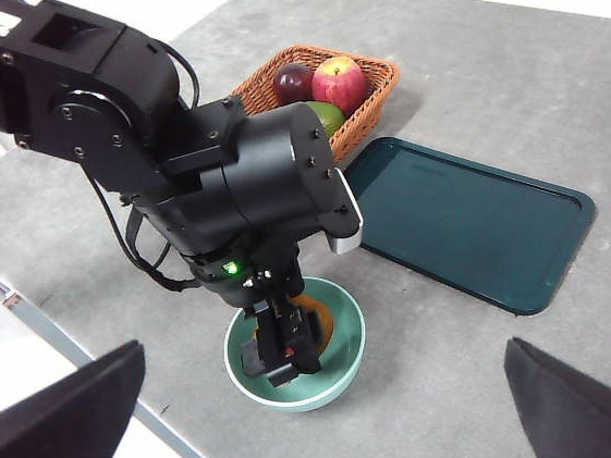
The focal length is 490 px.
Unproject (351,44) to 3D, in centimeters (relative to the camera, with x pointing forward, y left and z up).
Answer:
(80.0, -7.4, 30.0)

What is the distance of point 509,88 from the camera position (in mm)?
646

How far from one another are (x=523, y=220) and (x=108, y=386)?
47.7cm

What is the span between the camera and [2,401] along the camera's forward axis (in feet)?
1.616

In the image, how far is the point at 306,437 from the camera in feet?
1.335

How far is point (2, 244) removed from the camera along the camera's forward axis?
2.141 feet

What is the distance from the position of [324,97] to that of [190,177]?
37.8 cm

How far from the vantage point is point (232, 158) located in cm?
26.7

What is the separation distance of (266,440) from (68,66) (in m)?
0.320

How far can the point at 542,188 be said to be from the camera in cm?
51.8

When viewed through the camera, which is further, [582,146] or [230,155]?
[582,146]

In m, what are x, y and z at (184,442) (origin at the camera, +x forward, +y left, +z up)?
(0.431, 0.105, -0.186)

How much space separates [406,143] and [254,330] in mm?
313

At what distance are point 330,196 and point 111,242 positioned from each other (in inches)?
16.05

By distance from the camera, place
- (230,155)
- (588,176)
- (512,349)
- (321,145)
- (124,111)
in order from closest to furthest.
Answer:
(512,349)
(124,111)
(230,155)
(321,145)
(588,176)

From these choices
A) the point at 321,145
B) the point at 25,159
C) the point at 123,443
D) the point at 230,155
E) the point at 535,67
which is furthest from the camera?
the point at 25,159

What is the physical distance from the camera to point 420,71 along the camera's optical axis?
2.339 ft

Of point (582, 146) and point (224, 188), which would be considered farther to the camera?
point (582, 146)

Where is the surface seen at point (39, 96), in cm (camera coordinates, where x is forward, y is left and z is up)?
(23.8, 12.5, 6.2)

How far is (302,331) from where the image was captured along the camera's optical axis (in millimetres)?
347

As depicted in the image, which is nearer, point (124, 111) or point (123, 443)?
point (124, 111)

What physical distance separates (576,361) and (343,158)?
343 mm

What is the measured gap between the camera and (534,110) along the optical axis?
0.608 metres
